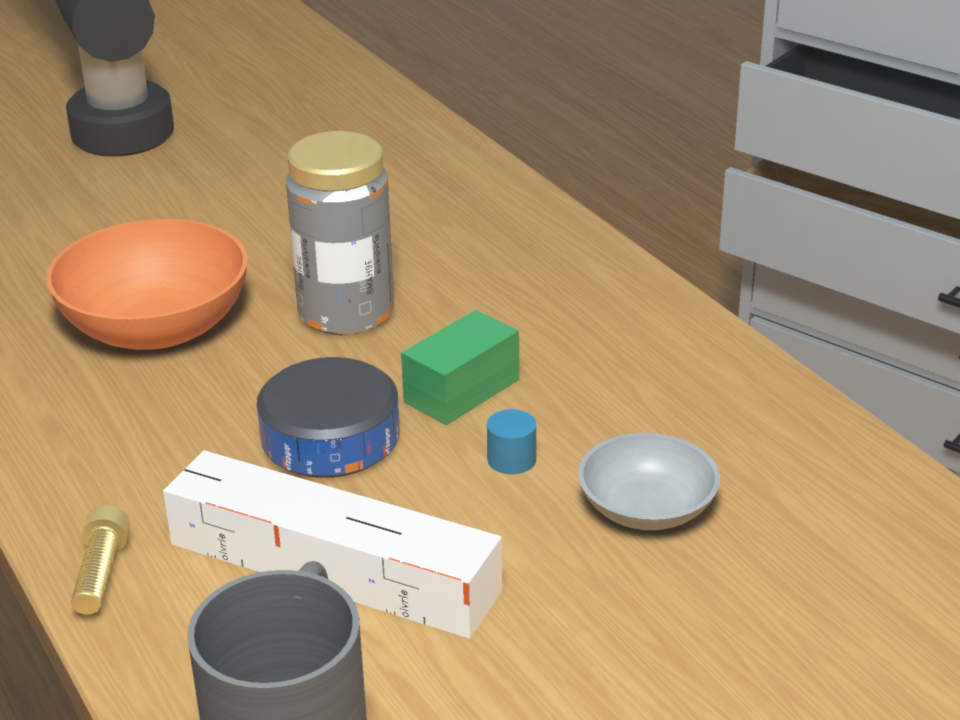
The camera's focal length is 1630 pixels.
Query: How far from the camera would you say the block at pixel (460, 366) is? Use millimetres. Return JSON.
Result: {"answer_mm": 996}
Query: In this photo, does the bolt at pixel (98, 555) lie less than 400 millimeters from the point the shot was taken from? Return JSON.
Result: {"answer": false}
Query: How far away does the bowl at pixel (148, 281) sit from the point where this was shot? Use millimetres. Return JSON.
Result: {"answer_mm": 1142}
Query: What's farther from the viewpoint: the surface at (63, 196) or the cylinder at pixel (511, 441)? Return JSON.
Result: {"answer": "surface at (63, 196)"}
Query: What's the camera's distance to the surface at (359, 438)? Use millimetres. Return JSON.
Result: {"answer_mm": 954}
Query: Which is the more distant of the surface at (509, 339) and the surface at (294, 518)? Return JSON.
Result: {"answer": "surface at (509, 339)"}
Query: What's the z-distance of the surface at (951, 356) from the camera? Use millimetres. Return JSON.
Result: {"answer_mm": 2206}
